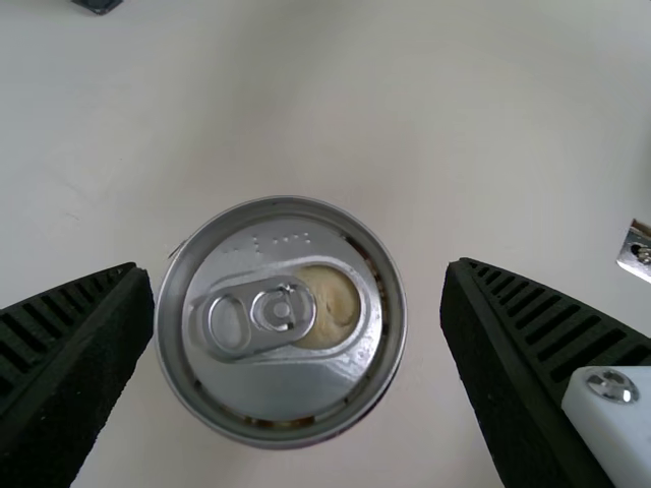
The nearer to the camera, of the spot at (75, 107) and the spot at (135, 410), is the spot at (135, 410).
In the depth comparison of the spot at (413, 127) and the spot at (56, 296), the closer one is the spot at (56, 296).
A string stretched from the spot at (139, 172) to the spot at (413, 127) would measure 19.3 centimeters.
